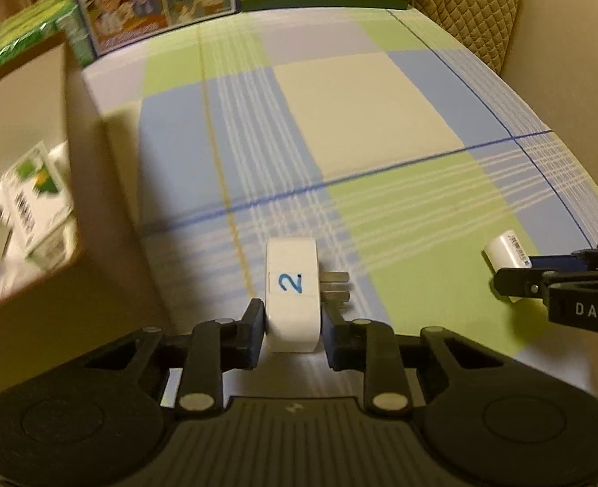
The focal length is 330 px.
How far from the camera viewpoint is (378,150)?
268 mm

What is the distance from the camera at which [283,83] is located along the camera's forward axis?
1.019ft

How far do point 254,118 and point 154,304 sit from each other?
19.0cm

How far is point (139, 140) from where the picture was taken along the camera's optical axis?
0.271 metres

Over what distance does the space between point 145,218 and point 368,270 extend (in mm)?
168

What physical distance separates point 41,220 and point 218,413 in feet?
0.739

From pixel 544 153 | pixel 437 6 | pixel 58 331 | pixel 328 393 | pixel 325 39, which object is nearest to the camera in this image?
pixel 58 331

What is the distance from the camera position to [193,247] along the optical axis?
0.729ft

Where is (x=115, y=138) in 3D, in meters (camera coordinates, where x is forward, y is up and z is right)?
(0.272, 0.098, -0.176)

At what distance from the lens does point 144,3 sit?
322mm

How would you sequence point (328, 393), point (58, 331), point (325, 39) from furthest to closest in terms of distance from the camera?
point (325, 39) > point (328, 393) > point (58, 331)

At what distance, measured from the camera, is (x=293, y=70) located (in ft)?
1.058

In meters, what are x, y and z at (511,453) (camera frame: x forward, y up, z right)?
(0.040, -0.037, 0.037)

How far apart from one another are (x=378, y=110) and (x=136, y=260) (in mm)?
249

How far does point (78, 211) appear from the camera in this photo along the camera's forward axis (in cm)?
10.3

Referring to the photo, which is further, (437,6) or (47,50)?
(437,6)

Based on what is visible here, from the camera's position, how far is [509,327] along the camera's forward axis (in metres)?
0.194

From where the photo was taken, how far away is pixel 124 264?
0.463 feet

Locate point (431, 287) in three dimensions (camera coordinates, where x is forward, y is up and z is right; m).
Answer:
(0.210, -0.030, 0.090)

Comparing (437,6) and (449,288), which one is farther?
(437,6)

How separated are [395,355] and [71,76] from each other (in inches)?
9.44

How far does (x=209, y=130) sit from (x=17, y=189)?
0.613 feet

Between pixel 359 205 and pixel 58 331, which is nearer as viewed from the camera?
pixel 58 331
